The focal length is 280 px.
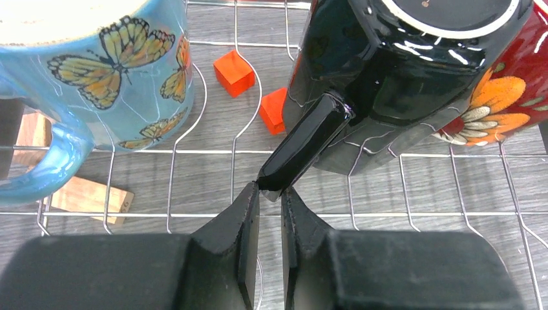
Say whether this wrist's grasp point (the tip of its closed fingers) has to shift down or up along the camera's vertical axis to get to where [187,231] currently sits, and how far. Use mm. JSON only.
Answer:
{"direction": "down", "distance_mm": 40}

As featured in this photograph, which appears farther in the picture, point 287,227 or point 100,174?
point 100,174

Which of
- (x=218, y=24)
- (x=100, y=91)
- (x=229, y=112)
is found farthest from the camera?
(x=218, y=24)

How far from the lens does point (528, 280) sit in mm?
221

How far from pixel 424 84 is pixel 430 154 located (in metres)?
0.177

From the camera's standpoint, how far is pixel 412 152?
24.3 cm

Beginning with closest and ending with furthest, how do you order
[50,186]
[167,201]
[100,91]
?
[100,91] → [50,186] → [167,201]

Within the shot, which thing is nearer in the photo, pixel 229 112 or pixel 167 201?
pixel 167 201

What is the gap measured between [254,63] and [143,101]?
15.0 centimetres

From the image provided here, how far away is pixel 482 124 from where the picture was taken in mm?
164

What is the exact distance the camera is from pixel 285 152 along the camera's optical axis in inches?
4.69

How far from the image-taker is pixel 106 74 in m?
0.096

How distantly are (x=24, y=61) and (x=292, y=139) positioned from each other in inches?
3.55

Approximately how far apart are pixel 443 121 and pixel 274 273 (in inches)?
6.16

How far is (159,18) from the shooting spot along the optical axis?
0.096m

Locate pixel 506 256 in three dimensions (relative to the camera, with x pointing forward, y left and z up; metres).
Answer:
(0.225, -0.189, -0.081)

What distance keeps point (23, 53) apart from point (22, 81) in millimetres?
18

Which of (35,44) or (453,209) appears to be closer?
(35,44)

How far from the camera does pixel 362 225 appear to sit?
224mm

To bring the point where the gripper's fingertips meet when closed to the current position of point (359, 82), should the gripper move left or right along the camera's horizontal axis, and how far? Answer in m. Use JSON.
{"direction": "right", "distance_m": 0.034}

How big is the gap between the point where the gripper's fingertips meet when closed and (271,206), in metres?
0.078

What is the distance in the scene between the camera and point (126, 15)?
82 millimetres

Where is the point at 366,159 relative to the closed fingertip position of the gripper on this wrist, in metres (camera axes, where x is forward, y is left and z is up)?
(0.002, -0.052, 0.016)

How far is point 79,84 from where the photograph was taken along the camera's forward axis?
0.311 feet

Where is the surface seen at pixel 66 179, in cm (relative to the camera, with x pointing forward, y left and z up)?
(14.9, 11.2, -1.2)

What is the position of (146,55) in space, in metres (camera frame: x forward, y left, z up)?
(0.102, 0.047, 0.037)
